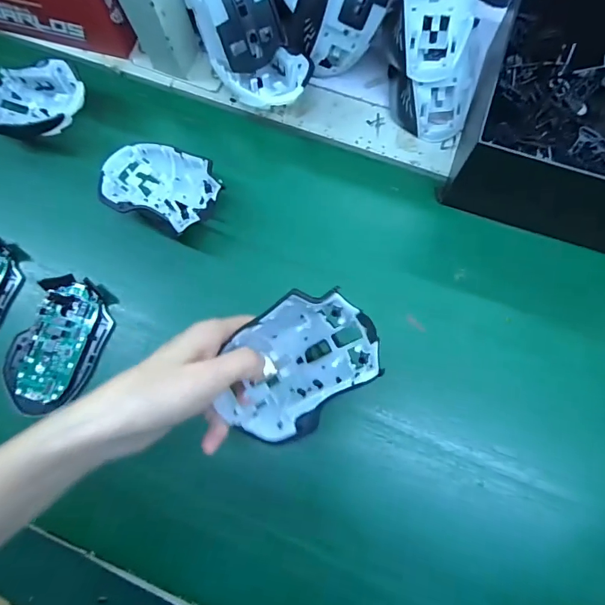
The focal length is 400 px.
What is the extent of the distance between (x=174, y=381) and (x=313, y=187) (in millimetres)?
246

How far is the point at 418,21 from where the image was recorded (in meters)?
0.318

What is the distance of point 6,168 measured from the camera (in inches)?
15.95

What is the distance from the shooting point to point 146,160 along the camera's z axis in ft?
1.206

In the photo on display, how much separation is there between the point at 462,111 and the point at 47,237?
0.423 meters

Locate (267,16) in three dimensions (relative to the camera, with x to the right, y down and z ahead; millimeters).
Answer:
(-30, -249, 346)

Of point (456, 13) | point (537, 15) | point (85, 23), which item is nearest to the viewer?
point (456, 13)

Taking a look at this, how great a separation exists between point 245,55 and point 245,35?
0.016 meters

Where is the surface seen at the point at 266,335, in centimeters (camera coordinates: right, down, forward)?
(-2.4, 2.2, 26.6)

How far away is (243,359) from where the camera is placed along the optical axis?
0.234m

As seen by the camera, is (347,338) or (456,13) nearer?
(347,338)

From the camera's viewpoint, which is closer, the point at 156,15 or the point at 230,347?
the point at 230,347

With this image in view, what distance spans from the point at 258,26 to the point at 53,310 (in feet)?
0.991

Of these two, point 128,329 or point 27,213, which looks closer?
point 128,329

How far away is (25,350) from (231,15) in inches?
13.05

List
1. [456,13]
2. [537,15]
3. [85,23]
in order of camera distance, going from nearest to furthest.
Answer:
[456,13]
[537,15]
[85,23]

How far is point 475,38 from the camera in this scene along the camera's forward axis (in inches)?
15.78

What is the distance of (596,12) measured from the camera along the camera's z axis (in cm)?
33.8

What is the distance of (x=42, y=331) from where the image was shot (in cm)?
33.7

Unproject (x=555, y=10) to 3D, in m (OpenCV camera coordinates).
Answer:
(0.219, -0.252, 0.341)

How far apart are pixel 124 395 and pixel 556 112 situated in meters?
0.419

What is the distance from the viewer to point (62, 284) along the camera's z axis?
0.351 metres

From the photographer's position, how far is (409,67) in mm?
333
